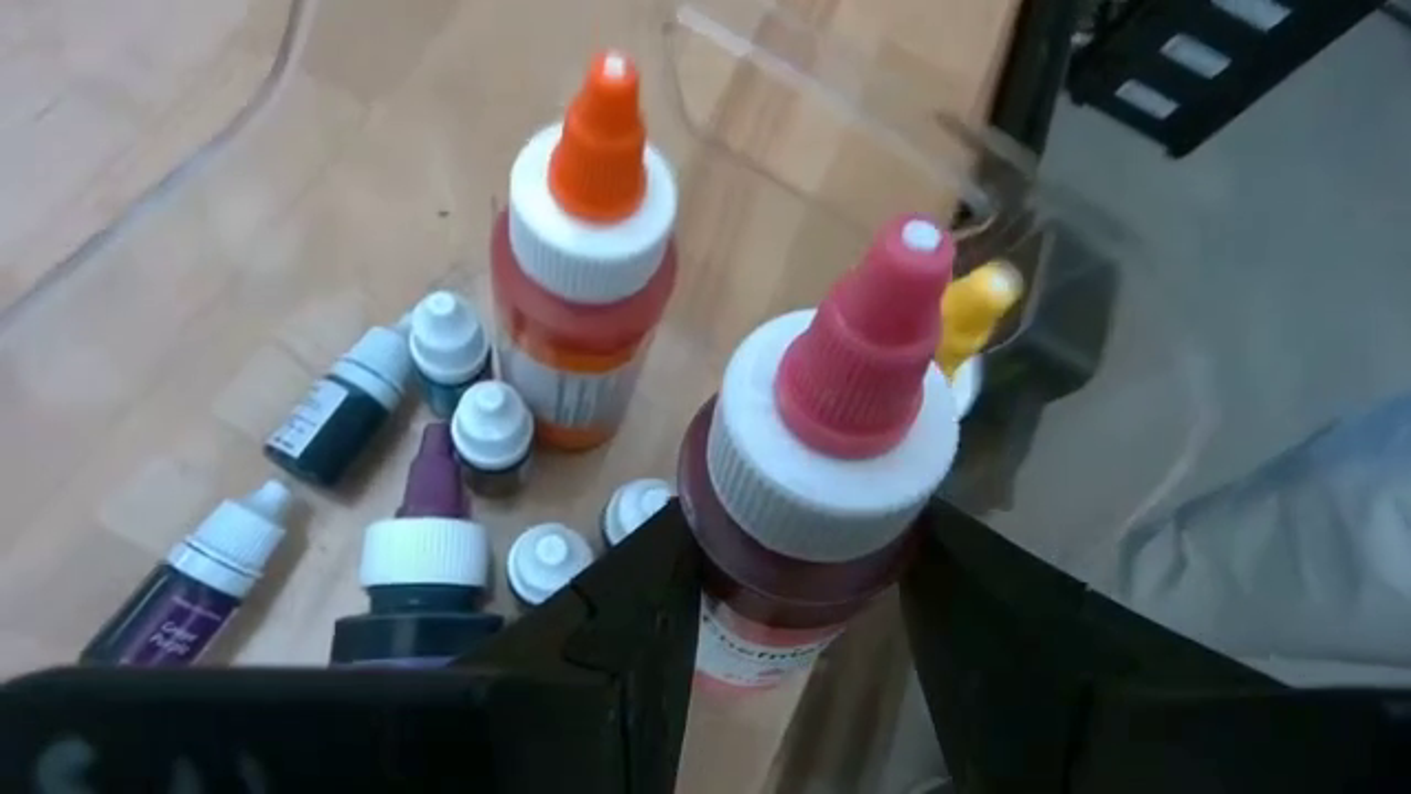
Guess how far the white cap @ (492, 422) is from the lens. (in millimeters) Its depth is about 150 mm.
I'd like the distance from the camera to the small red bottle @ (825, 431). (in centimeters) Close to 7.7 cm.
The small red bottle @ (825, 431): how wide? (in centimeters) 2.7 cm, roughly.
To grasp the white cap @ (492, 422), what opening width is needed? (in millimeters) Something like 17 mm.
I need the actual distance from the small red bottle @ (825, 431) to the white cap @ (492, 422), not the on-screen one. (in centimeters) ~9.3 cm
